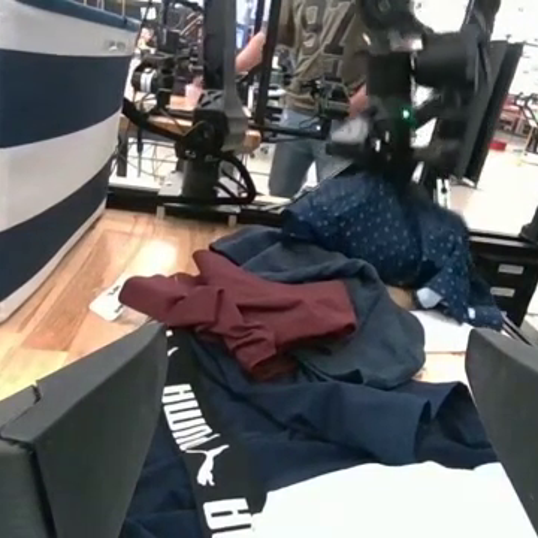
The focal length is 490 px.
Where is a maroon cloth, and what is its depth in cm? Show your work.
Pixel: (266, 316)
Endpoints: (122, 289), (335, 338)
Size in the image = √((335 - 122)² + (338 - 289)²) = 219 px
Physical size ≈ 21.0 cm
Depth = focal length · physical size / size in the image = 490 · 21.0 / 219 = 47.0 cm
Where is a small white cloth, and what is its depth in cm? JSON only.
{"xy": [423, 499], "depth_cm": 27.8}
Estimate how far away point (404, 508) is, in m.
0.271
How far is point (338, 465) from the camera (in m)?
0.306
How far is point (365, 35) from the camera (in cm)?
57.8
